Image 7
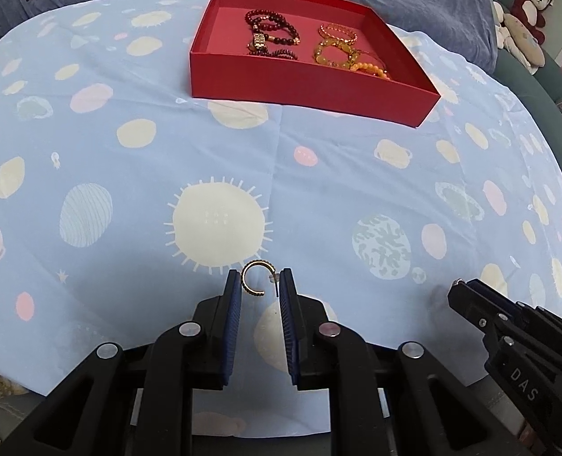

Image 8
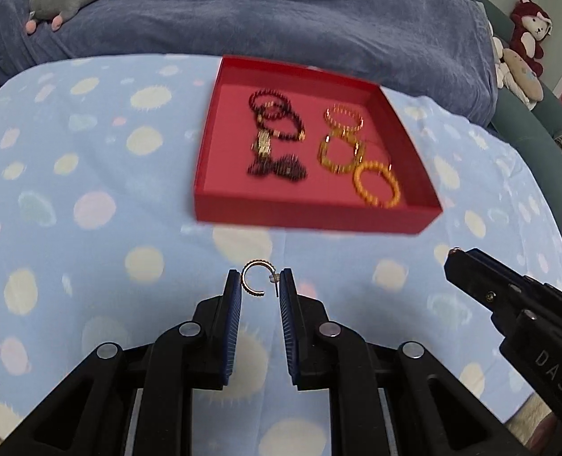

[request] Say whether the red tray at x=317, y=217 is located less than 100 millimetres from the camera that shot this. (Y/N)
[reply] N
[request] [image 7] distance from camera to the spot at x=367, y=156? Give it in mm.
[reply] 225 millimetres
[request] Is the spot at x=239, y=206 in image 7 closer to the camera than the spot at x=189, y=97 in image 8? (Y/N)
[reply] Y
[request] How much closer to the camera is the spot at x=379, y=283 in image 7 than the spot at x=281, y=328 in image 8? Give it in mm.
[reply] 29 millimetres
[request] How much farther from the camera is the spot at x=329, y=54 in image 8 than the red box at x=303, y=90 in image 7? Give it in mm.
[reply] 537 millimetres
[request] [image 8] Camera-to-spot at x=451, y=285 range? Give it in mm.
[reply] 263 millimetres
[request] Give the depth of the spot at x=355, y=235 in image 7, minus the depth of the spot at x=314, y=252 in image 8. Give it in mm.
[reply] -59 millimetres
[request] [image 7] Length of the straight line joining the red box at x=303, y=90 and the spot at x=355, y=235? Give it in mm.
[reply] 132 millimetres
